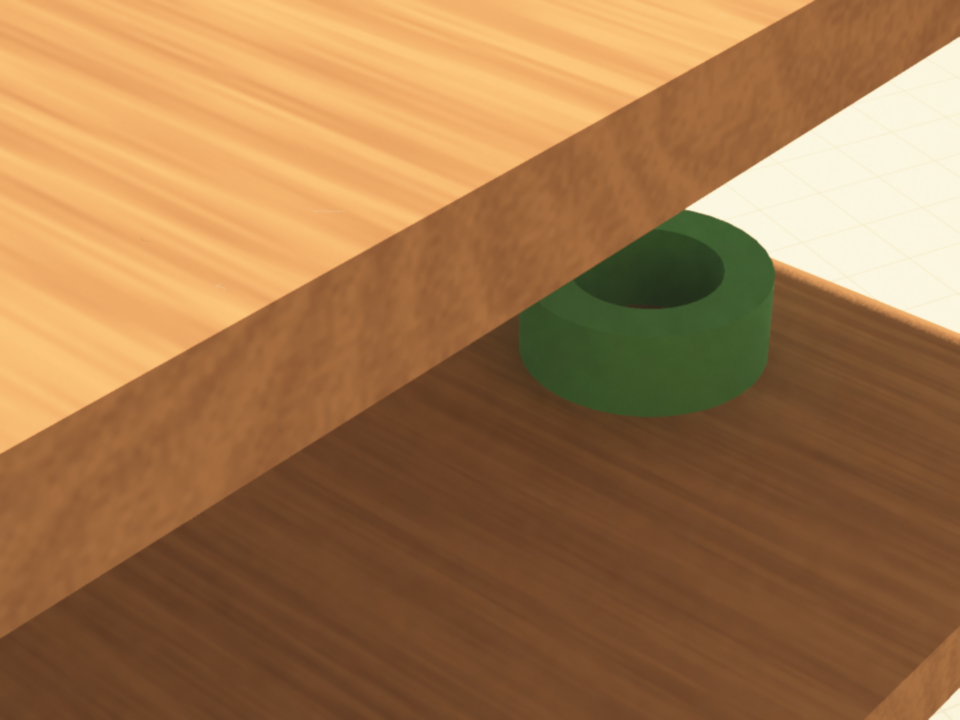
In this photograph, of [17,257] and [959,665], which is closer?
[17,257]

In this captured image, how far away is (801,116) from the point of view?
0.243 m

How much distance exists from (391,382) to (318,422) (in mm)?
10

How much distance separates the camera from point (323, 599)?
1.183 ft

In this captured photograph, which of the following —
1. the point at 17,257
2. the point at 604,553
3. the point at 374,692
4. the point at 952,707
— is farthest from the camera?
the point at 952,707

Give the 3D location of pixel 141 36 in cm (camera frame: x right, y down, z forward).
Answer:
(-3.8, -3.6, 22.8)

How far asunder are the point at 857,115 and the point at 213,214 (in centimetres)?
69.5

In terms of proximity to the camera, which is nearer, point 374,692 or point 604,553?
point 374,692

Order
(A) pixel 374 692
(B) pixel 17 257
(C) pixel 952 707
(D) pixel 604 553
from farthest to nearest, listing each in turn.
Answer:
(C) pixel 952 707 > (D) pixel 604 553 > (A) pixel 374 692 > (B) pixel 17 257

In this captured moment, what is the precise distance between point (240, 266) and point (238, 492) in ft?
0.671

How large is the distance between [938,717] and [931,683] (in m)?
0.214

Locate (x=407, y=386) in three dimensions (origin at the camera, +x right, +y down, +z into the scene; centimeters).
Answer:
(-1.5, 0.5, 41.6)

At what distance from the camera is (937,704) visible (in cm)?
36.0

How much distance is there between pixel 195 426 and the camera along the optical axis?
18.0 cm

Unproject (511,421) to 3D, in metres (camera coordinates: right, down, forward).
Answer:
(0.006, 0.012, 0.406)

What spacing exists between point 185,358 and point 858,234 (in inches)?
24.66

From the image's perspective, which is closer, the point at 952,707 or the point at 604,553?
the point at 604,553

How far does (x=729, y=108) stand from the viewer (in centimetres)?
23.0

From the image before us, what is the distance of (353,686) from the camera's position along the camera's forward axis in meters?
0.342

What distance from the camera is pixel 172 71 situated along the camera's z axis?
0.221 meters

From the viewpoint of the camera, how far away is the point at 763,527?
1.236ft

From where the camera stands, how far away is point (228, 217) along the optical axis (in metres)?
0.194
